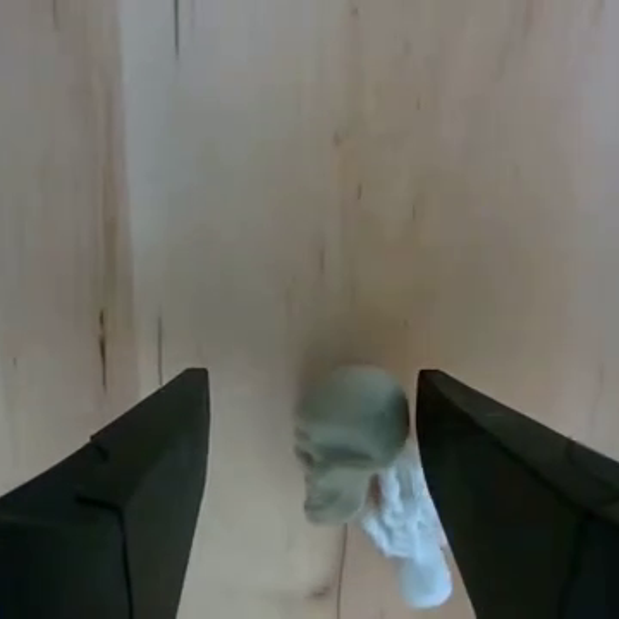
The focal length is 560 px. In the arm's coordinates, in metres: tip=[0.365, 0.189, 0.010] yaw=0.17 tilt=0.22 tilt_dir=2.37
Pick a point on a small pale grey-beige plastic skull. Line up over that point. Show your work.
Small pale grey-beige plastic skull: pixel (348, 451)
Going straight down, the gripper lands at: (325, 401)
Error right in the picture: about 0.005 m
Error up in the picture: about -0.008 m
Picture right, in the arm's axes = (cos(yaw), sin(yaw)) = (cos(0.17), sin(0.17)) = (0.986, 0.169)
Picture up, in the arm's axes = (-sin(yaw), cos(yaw)) = (-0.169, 0.986)
Move = error right * picture right + error up * picture up = 0.005 * (0.986, 0.169) + (-0.008) * (-0.169, 0.986) = (0.006, -0.007) m
Target = tip + move = (0.365, 0.189) + (0.006, -0.007) = (0.371, 0.182) m
Distance to move = sqrt(0.006^2 + (-0.007)^2) = 0.009 m
Lined up already (within 0.02 m)? 0.009 < 0.02, so yes
